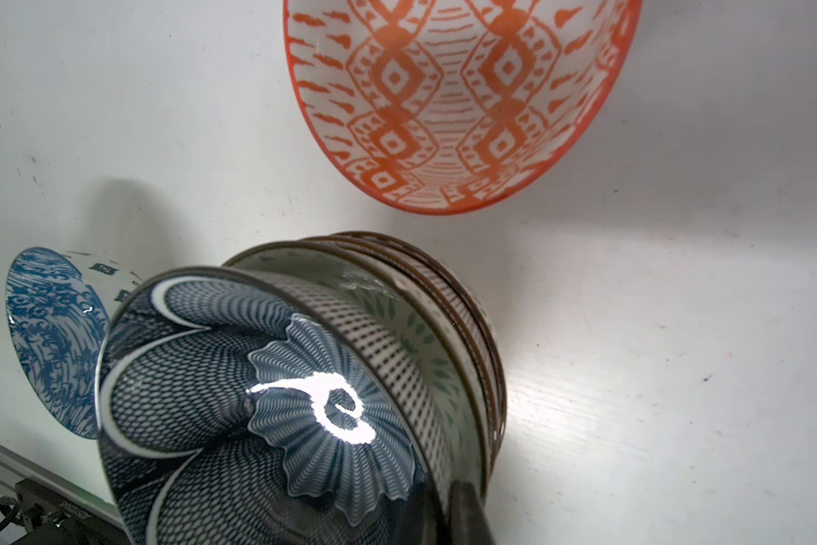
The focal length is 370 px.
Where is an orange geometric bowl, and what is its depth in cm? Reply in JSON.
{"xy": [456, 63], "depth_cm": 16.1}
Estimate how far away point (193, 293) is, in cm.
10.4
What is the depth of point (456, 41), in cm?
16.0
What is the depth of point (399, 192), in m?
0.137
